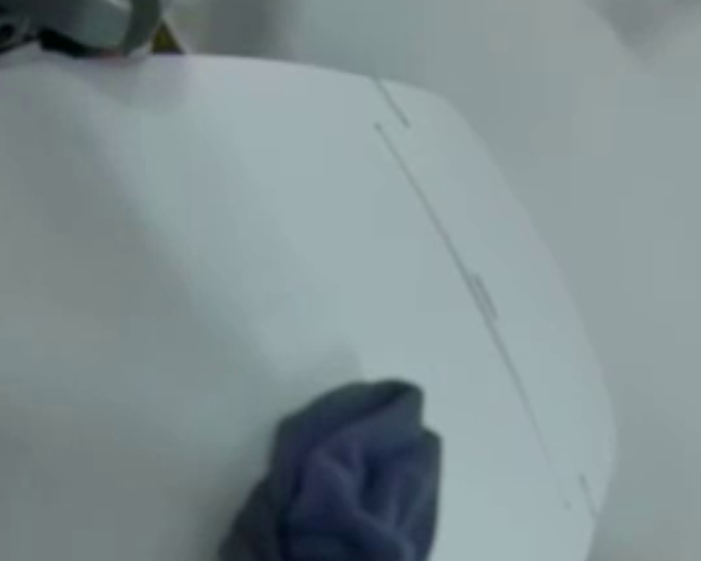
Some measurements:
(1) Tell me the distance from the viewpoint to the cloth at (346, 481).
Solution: 10.2cm.
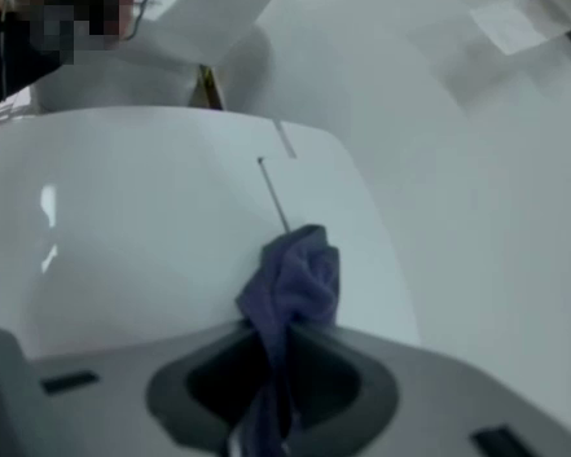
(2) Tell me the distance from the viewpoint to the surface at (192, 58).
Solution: 41.1cm.
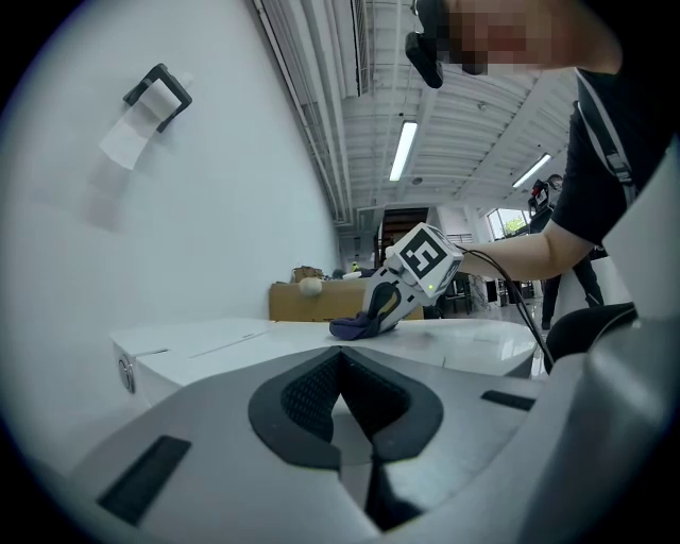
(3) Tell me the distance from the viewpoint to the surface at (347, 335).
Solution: 24.7cm.
